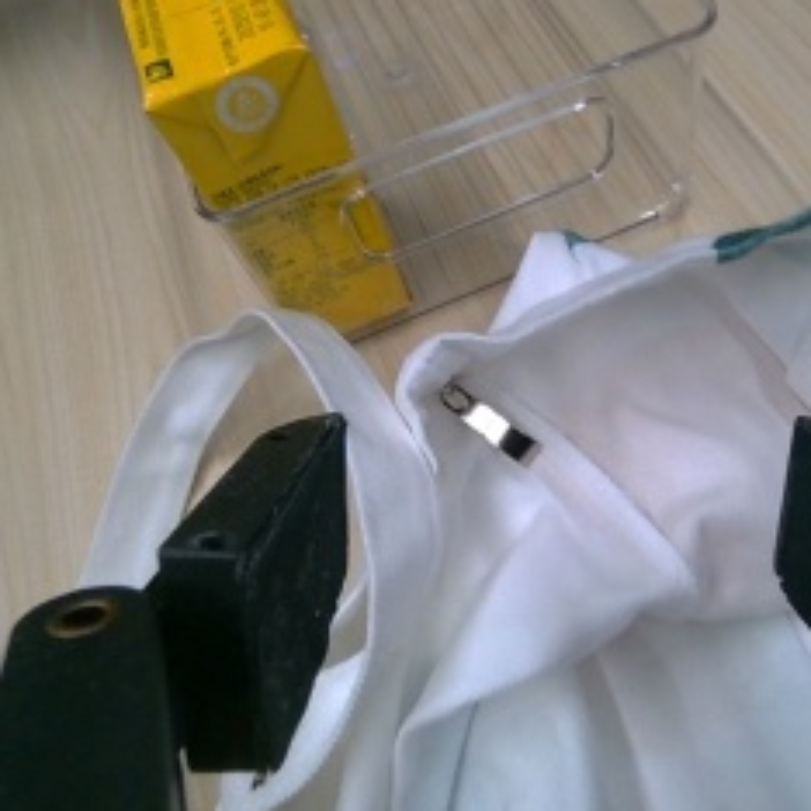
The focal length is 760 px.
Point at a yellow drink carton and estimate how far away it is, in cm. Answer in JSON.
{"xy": [240, 102], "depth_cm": 17.7}
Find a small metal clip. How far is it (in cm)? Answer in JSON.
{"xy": [480, 417], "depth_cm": 21.8}
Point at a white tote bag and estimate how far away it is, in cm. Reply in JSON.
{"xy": [577, 677], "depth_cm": 19.3}
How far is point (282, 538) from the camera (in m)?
0.07
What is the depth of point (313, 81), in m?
0.18
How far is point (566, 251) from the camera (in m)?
0.24
